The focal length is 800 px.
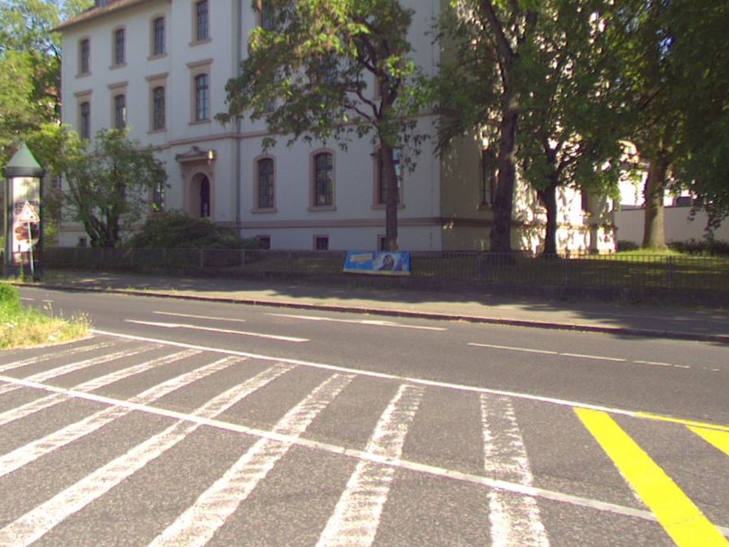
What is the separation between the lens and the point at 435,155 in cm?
2976

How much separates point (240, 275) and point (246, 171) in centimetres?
856

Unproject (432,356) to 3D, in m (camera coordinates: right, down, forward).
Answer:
(0.88, 1.05, 10.63)

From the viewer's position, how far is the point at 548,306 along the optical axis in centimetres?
1913

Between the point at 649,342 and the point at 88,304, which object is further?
the point at 88,304

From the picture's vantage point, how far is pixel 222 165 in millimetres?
36532

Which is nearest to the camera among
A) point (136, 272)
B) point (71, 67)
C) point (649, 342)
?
point (649, 342)

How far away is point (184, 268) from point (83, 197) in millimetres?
9751

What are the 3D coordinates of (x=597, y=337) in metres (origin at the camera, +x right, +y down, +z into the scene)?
(4.05, 1.08, 14.37)

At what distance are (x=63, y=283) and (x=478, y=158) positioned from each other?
1698 centimetres

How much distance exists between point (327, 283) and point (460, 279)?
4317 millimetres

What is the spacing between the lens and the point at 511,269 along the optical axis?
23.8 m

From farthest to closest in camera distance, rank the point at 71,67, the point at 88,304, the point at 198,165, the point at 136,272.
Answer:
the point at 71,67 > the point at 198,165 > the point at 136,272 > the point at 88,304

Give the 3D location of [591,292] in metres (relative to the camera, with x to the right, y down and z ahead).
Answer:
(5.33, 0.41, 19.32)

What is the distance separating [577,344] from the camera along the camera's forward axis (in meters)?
13.0

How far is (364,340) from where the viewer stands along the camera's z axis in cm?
1298

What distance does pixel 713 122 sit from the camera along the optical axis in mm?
20568

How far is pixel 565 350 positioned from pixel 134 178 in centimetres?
3044

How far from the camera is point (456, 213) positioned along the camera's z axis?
101ft

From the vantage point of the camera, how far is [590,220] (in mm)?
39865

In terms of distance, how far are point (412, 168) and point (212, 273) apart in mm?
8448

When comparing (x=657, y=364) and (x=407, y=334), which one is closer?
(x=657, y=364)

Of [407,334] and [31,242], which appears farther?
[31,242]
